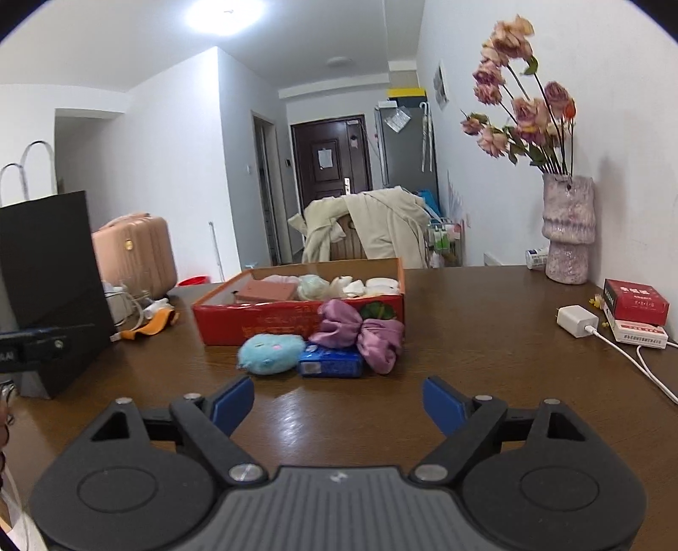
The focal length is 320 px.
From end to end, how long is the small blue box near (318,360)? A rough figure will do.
7 centimetres
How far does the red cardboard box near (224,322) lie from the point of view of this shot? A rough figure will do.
45 centimetres
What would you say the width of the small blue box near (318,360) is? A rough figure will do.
3 centimetres
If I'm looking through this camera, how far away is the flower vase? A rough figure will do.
48 centimetres
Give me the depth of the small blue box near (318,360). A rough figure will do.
36 centimetres
